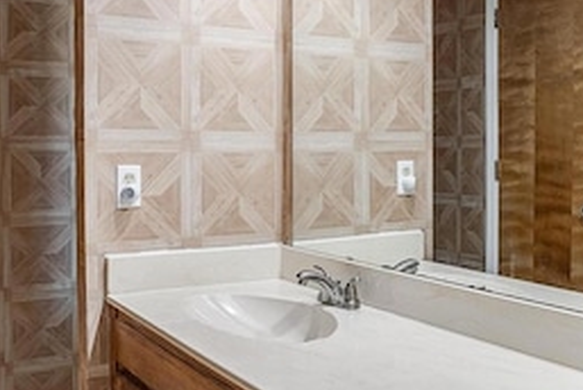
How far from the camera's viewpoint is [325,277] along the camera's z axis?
205 centimetres

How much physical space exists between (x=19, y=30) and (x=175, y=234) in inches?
54.4

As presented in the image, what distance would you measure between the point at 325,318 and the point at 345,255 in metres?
0.30

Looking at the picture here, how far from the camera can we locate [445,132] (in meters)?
1.84

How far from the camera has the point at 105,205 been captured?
2.11 meters

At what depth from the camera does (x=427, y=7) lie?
73.6 inches

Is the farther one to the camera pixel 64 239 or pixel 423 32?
pixel 64 239

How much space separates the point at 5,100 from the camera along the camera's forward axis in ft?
9.89

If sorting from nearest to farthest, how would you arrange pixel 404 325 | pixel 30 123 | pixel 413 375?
pixel 413 375 < pixel 404 325 < pixel 30 123

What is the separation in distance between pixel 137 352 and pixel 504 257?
0.96 meters

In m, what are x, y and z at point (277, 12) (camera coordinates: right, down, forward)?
(-0.04, -0.59, 2.34)

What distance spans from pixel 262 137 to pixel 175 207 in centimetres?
36

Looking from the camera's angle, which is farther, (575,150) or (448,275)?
(448,275)

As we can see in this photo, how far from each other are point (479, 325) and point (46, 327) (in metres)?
2.12

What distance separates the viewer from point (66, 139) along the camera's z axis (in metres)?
3.15

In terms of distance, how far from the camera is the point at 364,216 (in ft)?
7.09

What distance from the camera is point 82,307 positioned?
6.95 ft

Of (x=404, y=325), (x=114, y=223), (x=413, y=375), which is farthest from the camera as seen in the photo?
(x=114, y=223)

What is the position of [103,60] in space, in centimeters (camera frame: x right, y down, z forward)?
(-54, -39, 208)

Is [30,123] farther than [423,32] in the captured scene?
Yes

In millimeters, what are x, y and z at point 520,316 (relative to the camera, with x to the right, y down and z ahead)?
(473, 248, 1550)

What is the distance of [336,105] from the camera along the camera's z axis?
7.27 feet

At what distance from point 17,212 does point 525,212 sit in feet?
7.19
